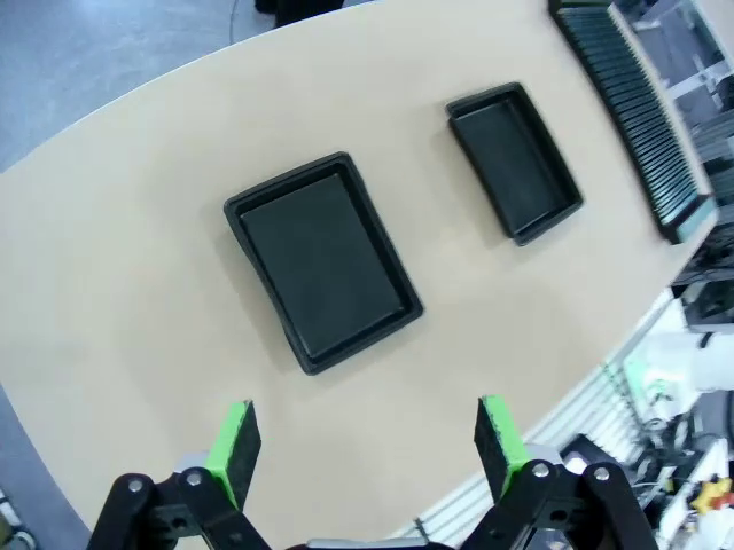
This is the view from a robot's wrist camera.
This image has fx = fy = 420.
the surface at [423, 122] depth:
47.4 cm.
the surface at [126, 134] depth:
38.0 cm.
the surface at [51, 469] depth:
32.4 cm.
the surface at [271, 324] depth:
41.0 cm.
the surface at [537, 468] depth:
9.7 cm.
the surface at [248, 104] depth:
41.9 cm.
